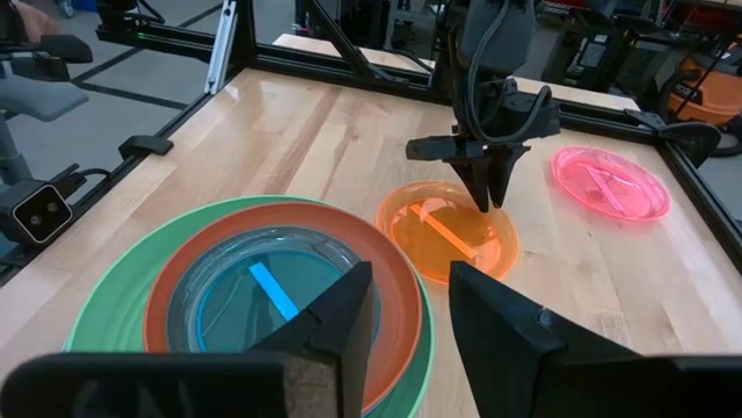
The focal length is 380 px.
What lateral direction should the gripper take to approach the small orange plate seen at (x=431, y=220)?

right

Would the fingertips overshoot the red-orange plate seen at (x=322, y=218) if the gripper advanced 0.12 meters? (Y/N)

N.

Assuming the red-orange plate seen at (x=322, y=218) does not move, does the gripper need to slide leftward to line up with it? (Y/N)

Y.

